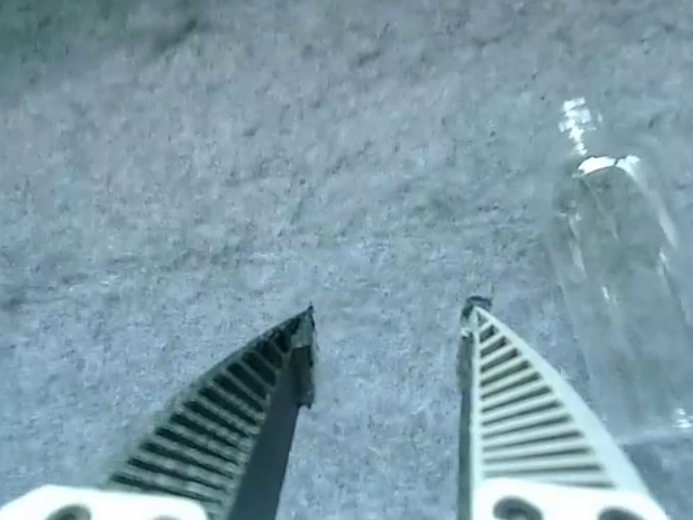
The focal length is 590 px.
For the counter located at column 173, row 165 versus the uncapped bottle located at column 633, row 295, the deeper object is the counter.
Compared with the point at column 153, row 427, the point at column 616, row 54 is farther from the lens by 5.3 in.
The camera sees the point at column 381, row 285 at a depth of 8.5 in.
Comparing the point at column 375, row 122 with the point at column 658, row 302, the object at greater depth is the point at column 375, row 122.
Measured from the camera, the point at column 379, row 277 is 8.5 in away.
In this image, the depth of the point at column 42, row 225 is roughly 9.8 in.
